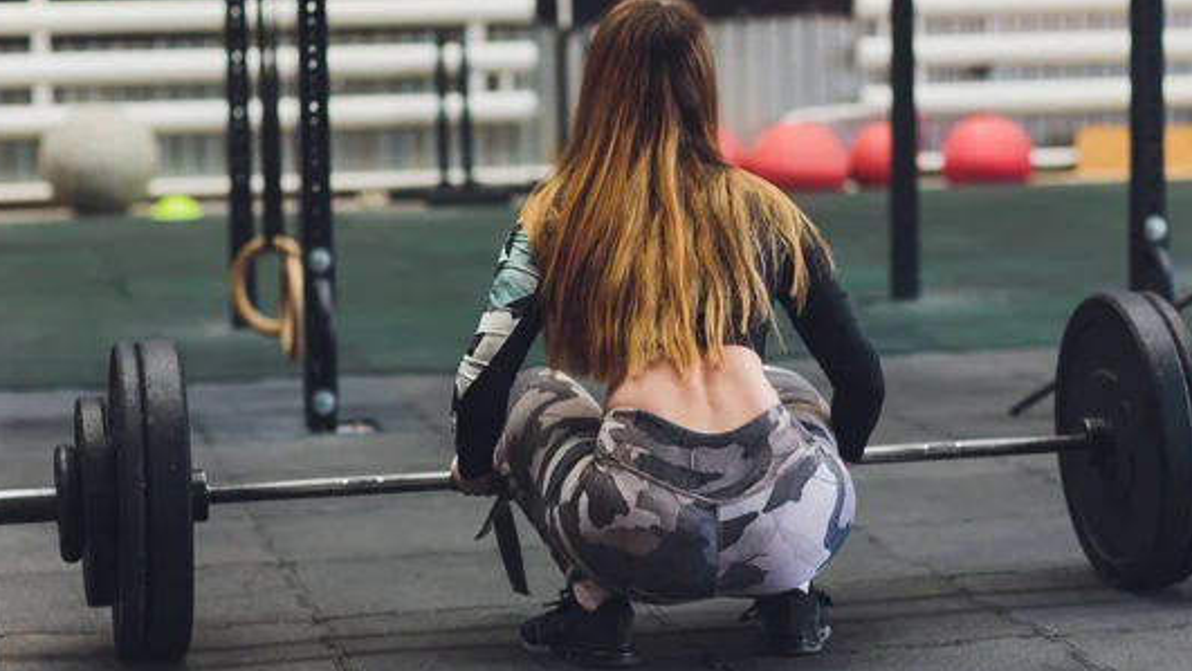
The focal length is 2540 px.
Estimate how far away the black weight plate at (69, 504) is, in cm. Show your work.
Edges: (66, 444), (72, 563)
True size ≈ 21.3 cm
Size in the image = √((72 − 66)² + (563 − 444)²) = 119 px
Distance = focal length × true size / size in the image = 2540 × 21.3 / 119 = 454.6 cm
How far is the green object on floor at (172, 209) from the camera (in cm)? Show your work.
Edges: (149, 210), (203, 210)
True size ≈ 34.9 cm
Size in the image = 203 − 149 = 54 px
Distance = focal length × true size / size in the image = 2540 × 34.9 / 54 = 1641.6 cm
